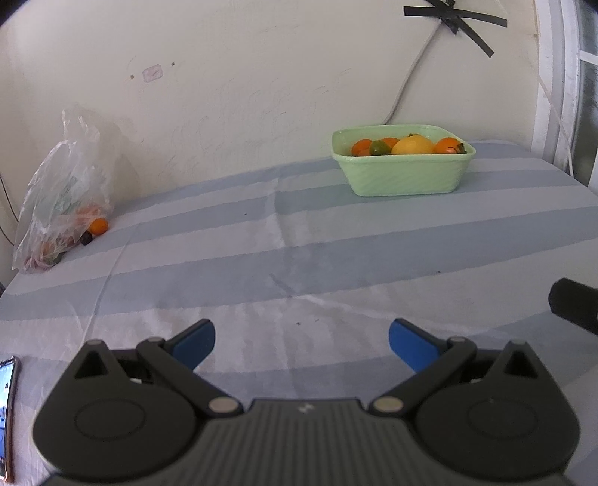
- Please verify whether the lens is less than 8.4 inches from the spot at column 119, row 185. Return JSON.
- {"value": false}
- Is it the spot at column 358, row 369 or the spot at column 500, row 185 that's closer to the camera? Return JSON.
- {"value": "spot at column 358, row 369"}
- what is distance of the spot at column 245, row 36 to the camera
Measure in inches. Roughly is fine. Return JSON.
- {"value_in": 12}
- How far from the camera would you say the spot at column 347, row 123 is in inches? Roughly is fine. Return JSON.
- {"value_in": 17}
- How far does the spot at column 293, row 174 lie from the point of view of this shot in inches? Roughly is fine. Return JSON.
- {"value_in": 16}
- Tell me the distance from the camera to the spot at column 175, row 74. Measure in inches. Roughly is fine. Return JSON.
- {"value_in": 13}
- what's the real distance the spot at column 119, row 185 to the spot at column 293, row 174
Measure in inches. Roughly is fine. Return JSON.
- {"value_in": 14}
